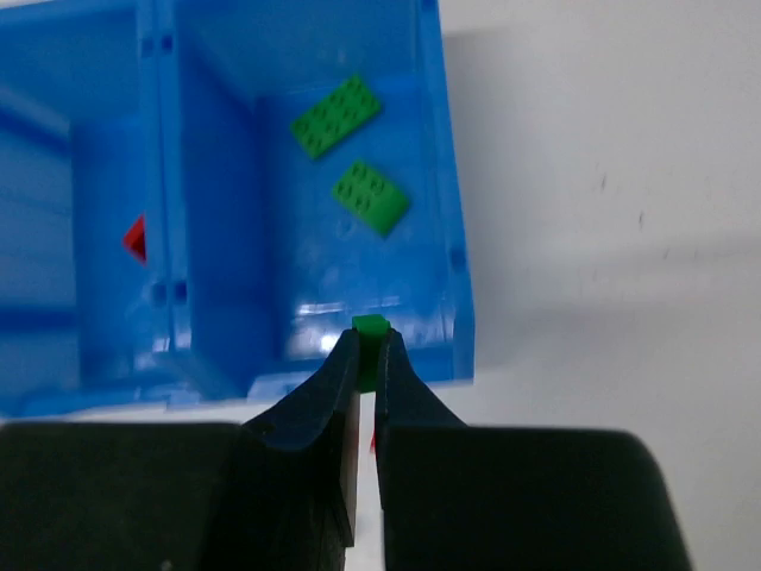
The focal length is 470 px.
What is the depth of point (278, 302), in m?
0.340
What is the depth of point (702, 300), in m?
0.318
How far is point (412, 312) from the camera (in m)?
0.332
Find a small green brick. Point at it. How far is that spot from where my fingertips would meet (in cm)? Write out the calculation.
Where the fingertips would meet: at (372, 342), depth ≈ 14.9 cm
Small green brick: at (352, 104), depth ≈ 33.8 cm
Forward = object depth − fingertip depth = 33.8 − 14.9 = 18.9 cm
Right of the fingertips ≈ -2.2 cm
Down from the fingertips ≈ -14.8 cm
Distance = √(forward² + right² + down²) = √(18.9² + (-2.2)² + (-14.8)²) = 24.1 cm
